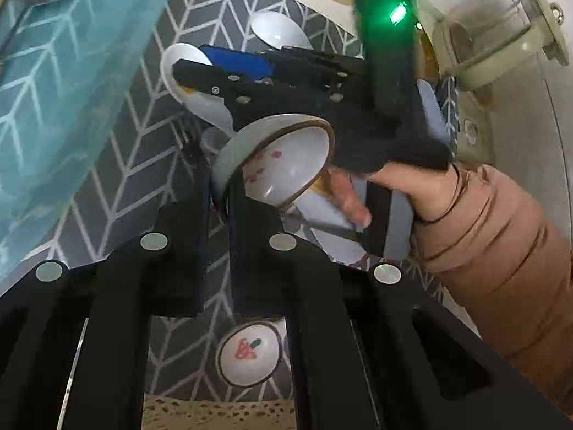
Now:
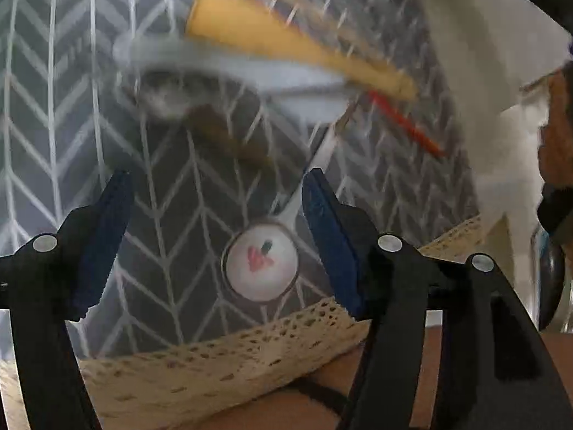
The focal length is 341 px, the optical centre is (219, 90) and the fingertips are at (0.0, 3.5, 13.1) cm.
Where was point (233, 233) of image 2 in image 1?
[237, 324]
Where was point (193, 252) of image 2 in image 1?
[197, 327]
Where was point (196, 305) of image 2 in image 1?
[178, 368]
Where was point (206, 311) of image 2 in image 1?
[184, 376]
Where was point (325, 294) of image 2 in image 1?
[282, 396]
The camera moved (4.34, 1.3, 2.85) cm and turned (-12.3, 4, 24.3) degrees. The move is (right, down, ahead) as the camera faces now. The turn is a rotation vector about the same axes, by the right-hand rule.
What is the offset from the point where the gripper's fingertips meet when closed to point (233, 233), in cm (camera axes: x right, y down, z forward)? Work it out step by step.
In image 1: (237, 324)
Lens distortion: too large to triangulate
Depth by eye ≈ 19.4 cm
Right of the camera ≈ 0.9 cm
Down from the camera ≈ 8.7 cm
Offset = (right, down, depth) - fingertips = (0.9, 8.7, 19.4) - (0.0, 3.5, 13.1) = (0.9, 5.2, 6.3) cm
Is that point where the fingertips would close? no
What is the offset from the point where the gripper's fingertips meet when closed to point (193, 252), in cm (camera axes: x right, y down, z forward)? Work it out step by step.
In image 1: (197, 327)
Lens distortion: too large to triangulate
Depth by eye ≈ 18.2 cm
Right of the camera ≈ -1.5 cm
Down from the camera ≈ 9.4 cm
Offset = (right, down, depth) - fingertips = (-1.5, 9.4, 18.2) - (0.0, 3.5, 13.1) = (-1.5, 5.9, 5.1) cm
Is that point where the fingertips would close? no
